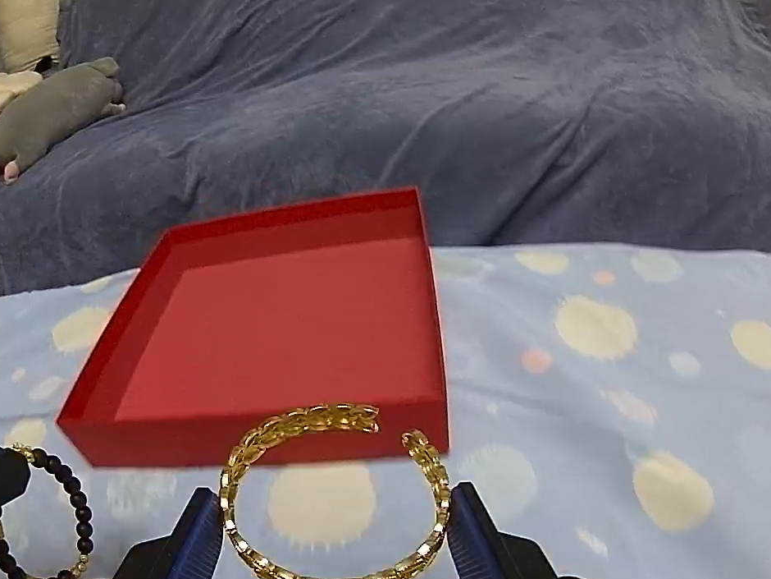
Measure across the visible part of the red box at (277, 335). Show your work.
Real size ≈ 25.2 cm
Edge pixels: (90, 355), (438, 318)
Apparent size = √((438 − 90)² + (355 − 318)²) = 350 px
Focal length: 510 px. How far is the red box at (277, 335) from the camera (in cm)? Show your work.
Distance = focal length × real size / apparent size = 510 × 25.2 / 350 = 36.7 cm
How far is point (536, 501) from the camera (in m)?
0.243
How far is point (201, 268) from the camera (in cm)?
47.4
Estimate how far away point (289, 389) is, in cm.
33.6
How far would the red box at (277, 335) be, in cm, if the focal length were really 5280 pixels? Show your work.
Distance = focal length × real size / apparent size = 5280 × 25.2 / 350 = 380.2 cm
